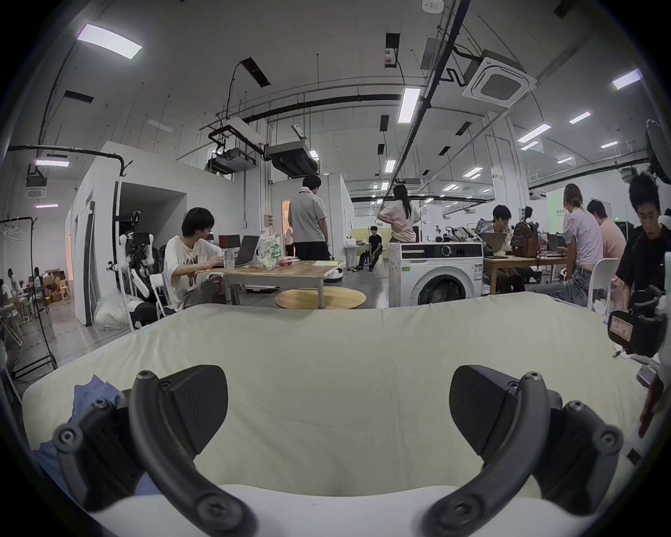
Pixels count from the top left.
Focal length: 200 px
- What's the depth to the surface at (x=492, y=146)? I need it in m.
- Estimated at 4.321m.
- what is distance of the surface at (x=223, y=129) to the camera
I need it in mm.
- The depth is 3261mm.
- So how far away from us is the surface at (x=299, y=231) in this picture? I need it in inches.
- 91.2in, roughly.
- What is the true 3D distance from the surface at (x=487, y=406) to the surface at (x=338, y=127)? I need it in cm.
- It's about 759.1cm.
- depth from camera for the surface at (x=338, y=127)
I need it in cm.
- The depth is 578.0cm.
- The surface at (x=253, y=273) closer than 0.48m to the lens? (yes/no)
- no
